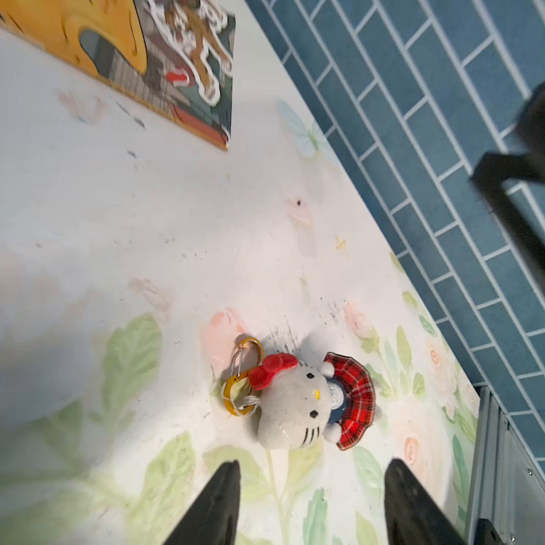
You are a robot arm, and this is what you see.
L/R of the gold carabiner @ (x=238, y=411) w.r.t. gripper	left
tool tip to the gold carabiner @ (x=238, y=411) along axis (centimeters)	8.1
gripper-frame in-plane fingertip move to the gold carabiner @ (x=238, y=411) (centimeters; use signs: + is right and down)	-4.7, 6.5
